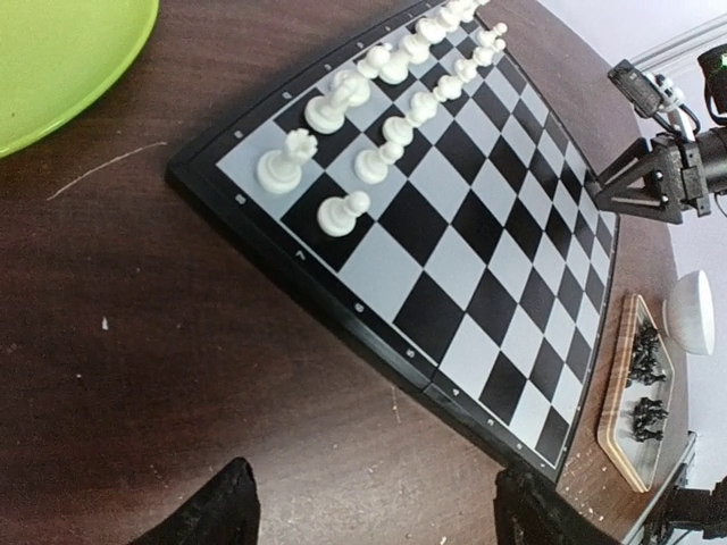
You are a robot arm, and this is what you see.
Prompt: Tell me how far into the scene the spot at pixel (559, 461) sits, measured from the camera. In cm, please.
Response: 21

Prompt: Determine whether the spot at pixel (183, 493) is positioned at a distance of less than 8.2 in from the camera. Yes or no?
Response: yes

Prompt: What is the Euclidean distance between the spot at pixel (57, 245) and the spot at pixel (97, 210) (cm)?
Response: 2

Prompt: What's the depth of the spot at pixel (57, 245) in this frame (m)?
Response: 0.11

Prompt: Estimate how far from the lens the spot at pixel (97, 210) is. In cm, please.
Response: 12

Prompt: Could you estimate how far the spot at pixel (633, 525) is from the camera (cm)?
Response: 32

